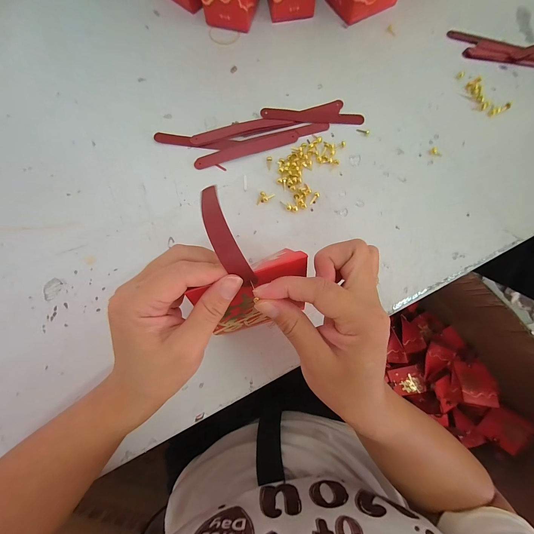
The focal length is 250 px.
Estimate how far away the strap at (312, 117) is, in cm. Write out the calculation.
Edges: (260, 114), (364, 120)
Physical size ≈ 13.3 cm
Size in pixels = √((364 − 260)² + (120 − 114)²) = 104 px
Distance = focal length × physical size / size in pixels = 250 × 13.3 / 104 = 32.0 cm
